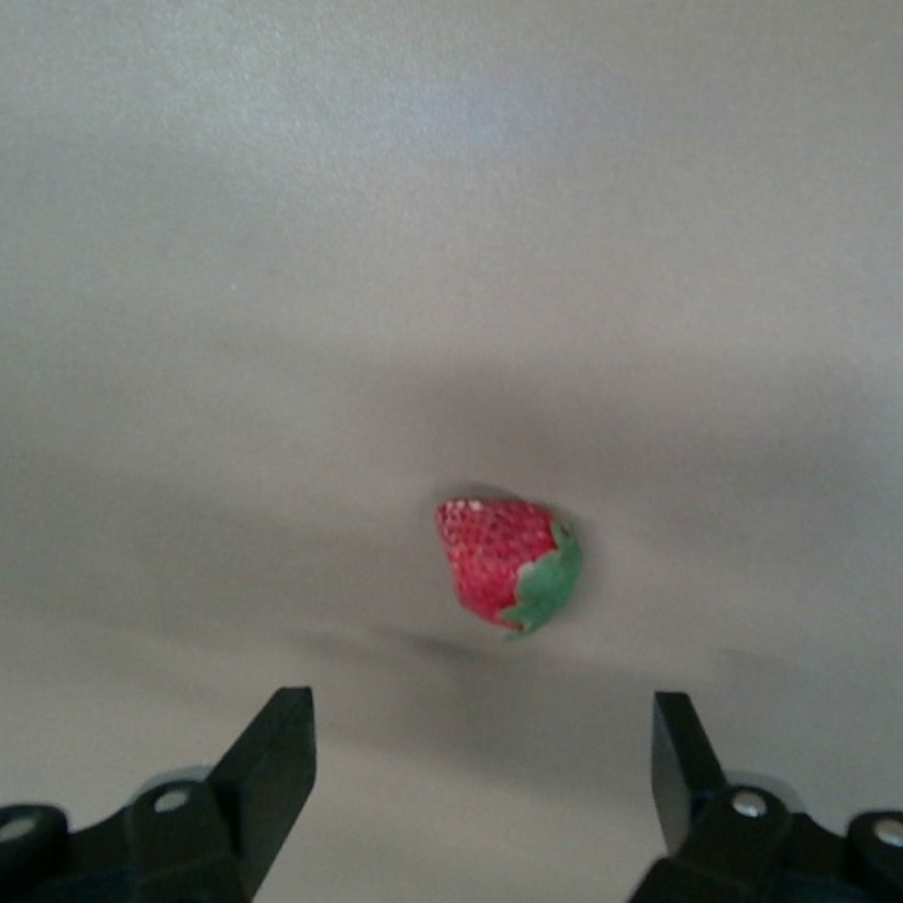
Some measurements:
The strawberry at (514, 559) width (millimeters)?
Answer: 30
